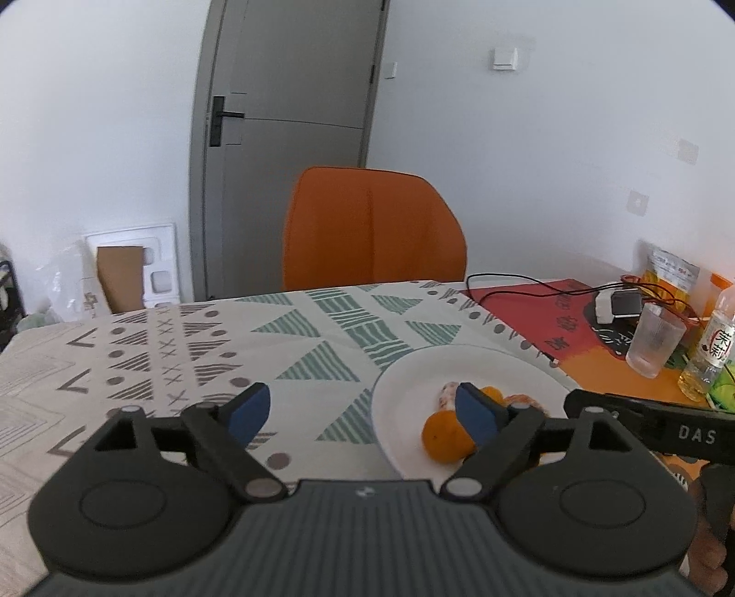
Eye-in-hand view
range to the spot at (74, 319) (inches): 41.1
measured distance the spot at (74, 319) to the spot at (388, 127) (inches): 65.2
Distance (the spot at (252, 44), the spot at (145, 251)) (inches): 41.8
sensor-to-spot at (145, 251) distance (inches): 51.8
depth of the spot at (541, 275) (inches): 35.6
depth of the spot at (388, 127) (inches): 57.5
camera-to-spot at (594, 351) distance (inches): 18.1
the spot at (635, 387) observed depth (inches): 14.8
